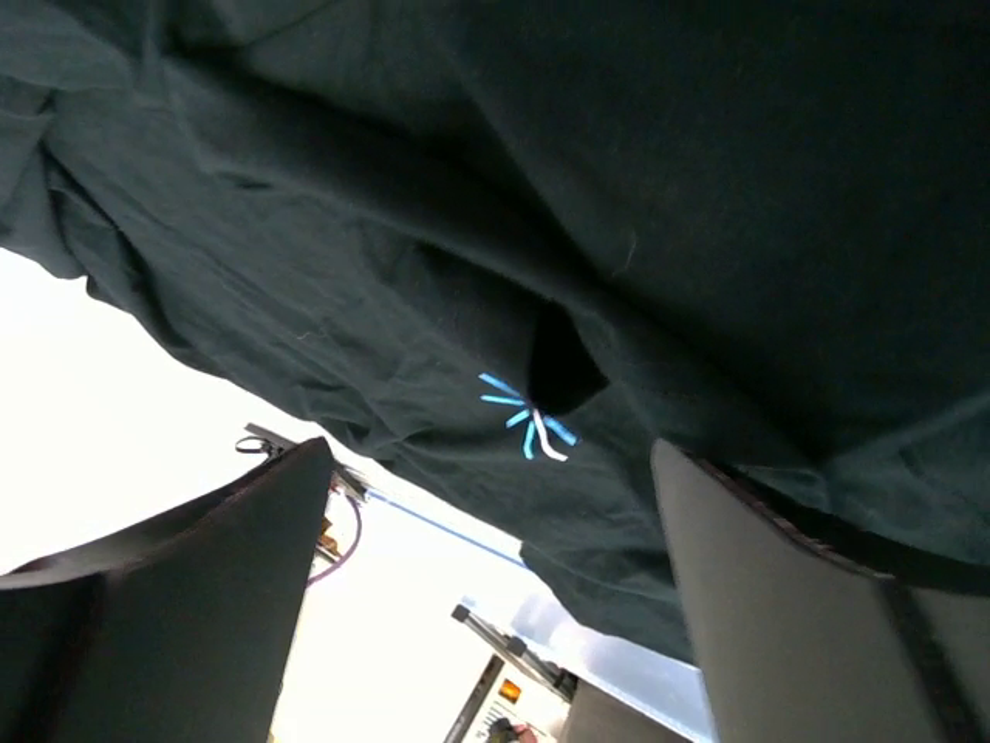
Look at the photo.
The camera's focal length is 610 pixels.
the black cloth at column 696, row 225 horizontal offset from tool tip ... Right by 3.6 centimeters
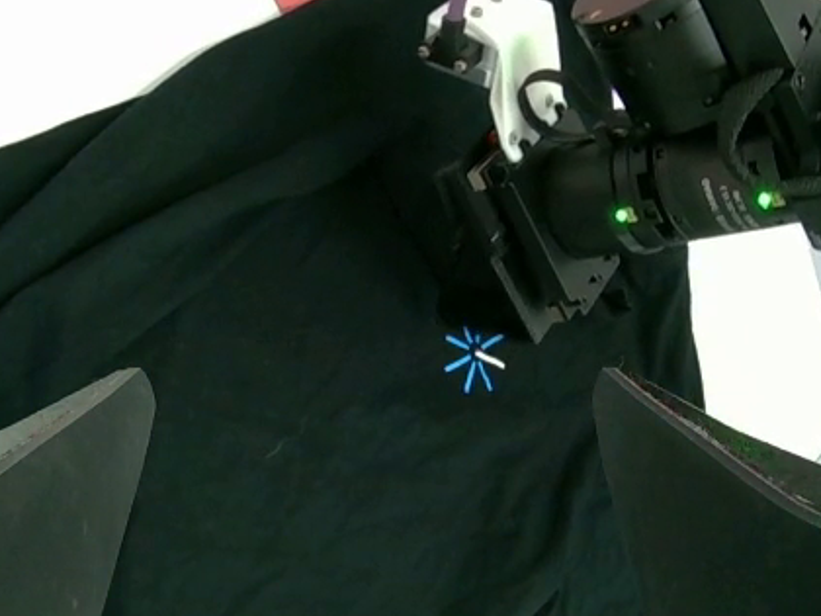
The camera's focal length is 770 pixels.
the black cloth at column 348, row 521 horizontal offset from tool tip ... Left by 1.4 centimeters
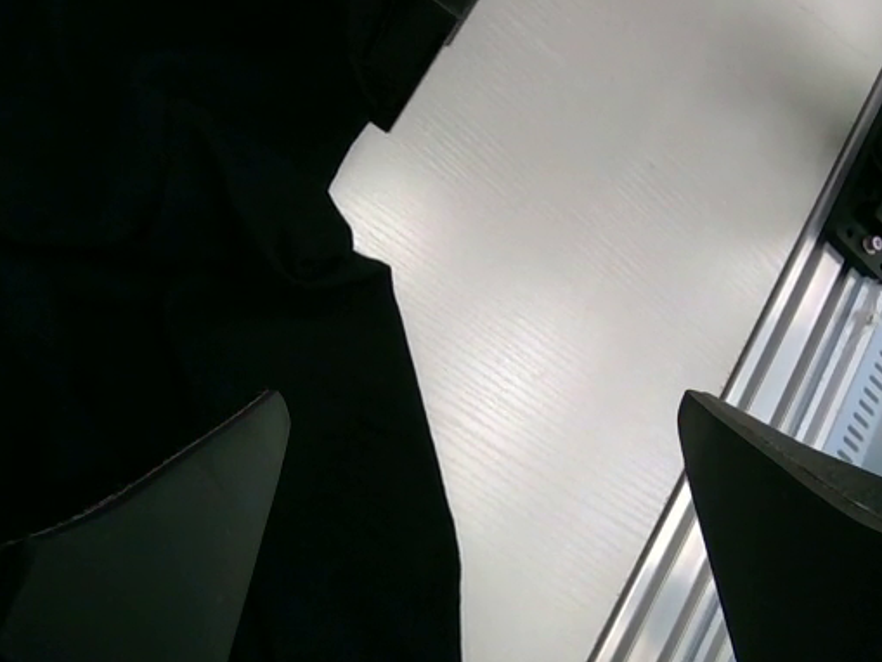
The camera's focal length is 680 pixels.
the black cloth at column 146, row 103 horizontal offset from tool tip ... Left by 15.6 centimeters
